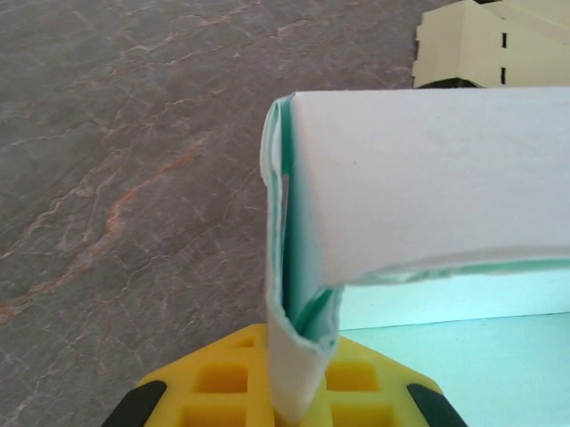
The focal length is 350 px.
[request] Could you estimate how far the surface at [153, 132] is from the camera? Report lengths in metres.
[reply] Around 0.251 metres.
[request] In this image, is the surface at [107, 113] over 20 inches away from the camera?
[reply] No.
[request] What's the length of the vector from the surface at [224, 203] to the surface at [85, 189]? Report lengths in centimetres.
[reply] Around 9.0 centimetres.
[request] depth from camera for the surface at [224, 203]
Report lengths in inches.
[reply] Around 9.6 inches.
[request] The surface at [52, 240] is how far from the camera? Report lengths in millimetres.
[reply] Around 211 millimetres.
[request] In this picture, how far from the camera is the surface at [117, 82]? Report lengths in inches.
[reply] Around 10.2 inches.
